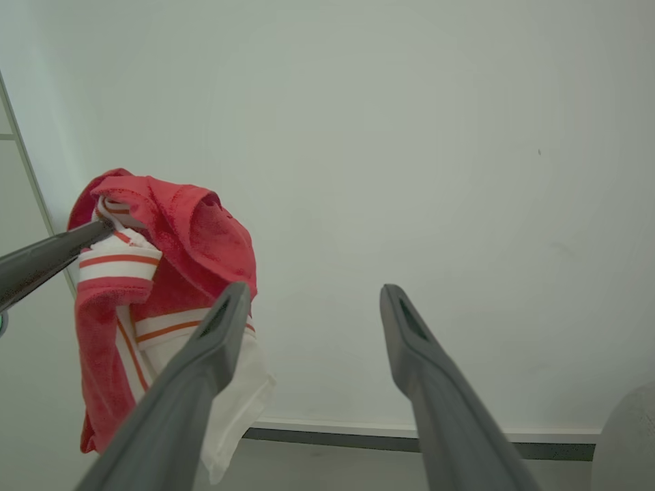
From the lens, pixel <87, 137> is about 84 centimetres away.
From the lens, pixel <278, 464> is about 79 centimetres away.
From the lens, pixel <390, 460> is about 72 centimetres away.
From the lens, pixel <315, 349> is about 76 centimetres away.
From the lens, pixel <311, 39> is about 61 centimetres away.
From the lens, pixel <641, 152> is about 49 centimetres away.
